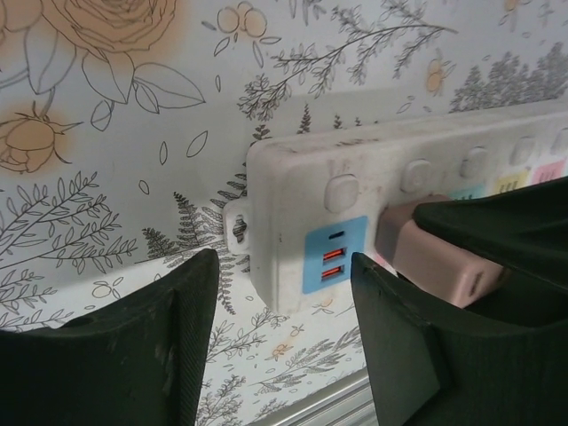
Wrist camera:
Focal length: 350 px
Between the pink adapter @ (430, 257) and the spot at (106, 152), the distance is 12.9 centimeters.
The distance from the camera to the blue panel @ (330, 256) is 15.7 centimeters.
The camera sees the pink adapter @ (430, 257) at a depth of 13.8 centimeters.
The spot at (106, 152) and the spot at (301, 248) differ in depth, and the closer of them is the spot at (106, 152).
